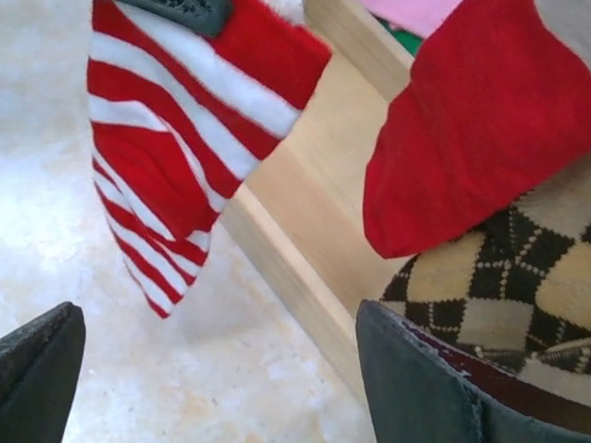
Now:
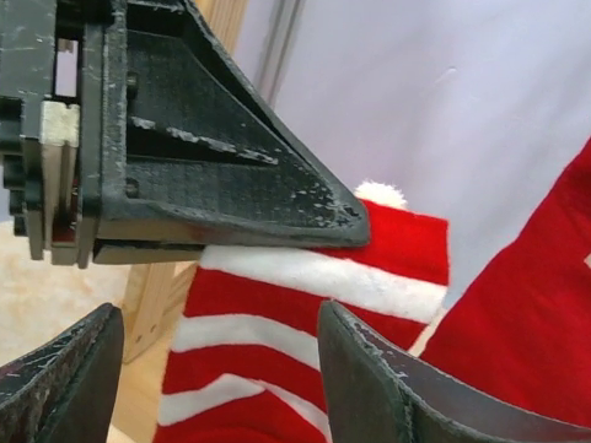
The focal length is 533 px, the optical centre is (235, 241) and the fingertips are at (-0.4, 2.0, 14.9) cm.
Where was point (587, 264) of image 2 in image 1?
out of view
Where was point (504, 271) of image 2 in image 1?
[477, 2]
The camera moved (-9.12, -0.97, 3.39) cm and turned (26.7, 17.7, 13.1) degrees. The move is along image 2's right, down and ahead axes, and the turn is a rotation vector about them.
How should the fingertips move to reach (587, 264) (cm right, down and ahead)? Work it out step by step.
In image 1: out of view, so can't triangulate
Depth ≈ 17.6 cm
Right of the camera ≈ 11.8 cm
Down from the camera ≈ 0.8 cm
Offset = (right, down, depth) - fingertips = (11.8, 0.8, 17.6) - (-0.4, 2.0, 14.9) = (12.2, -1.2, 2.7) cm
If I closed now, would that point be between the fingertips? no
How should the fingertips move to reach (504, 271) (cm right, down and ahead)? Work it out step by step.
In image 1: (477, 2)
Lens distortion: small
Without the rotation = (477, 2) rotated by (-26.7, -17.7, -13.1) degrees = (260, 249)
Disparity in x = 260 - 504 = -244 px
Pixels from centre = 260 - 235 = 25 px
Depth = (focal length * move right - pixels from centre * move ahead) / disparity = (533 * (-9.12) - 25 * 3.39) / (-244) = (-4860.96 - 84.75) / (-244) = -4945.71 / (-244) = 20.3 cm
Right of the camera = (x - centre x) * depth / focal length = (504 - 235) * 20.3 / 533 = 10.2 cm
Down from the camera = (y - centre y) * depth / focal length = (271 - 241) * 20.3 / 533 = 1.1 cm
Offset = (right, down, depth) - fingertips = (10.2, 1.1, 20.3) - (-0.4, 2.0, 14.9) = (10.6, -0.9, 5.4) cm
If I closed now, would that point be between the fingertips? no
